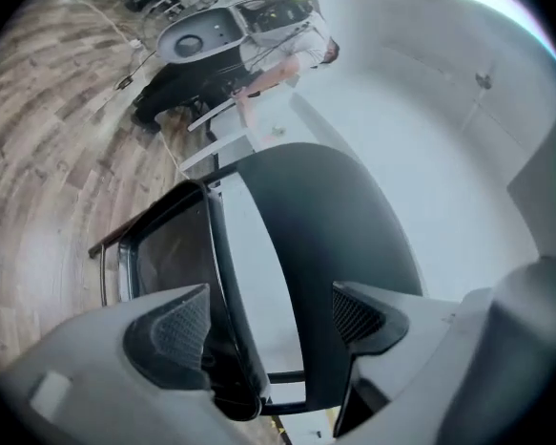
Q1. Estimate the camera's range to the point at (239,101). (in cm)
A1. roughly 111 cm

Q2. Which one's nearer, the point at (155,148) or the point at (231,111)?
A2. the point at (155,148)

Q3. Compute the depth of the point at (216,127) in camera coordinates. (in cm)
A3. roughly 191 cm

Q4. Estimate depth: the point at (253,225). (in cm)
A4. roughly 138 cm

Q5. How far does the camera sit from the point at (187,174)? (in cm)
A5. roughly 124 cm

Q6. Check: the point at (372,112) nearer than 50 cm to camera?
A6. no

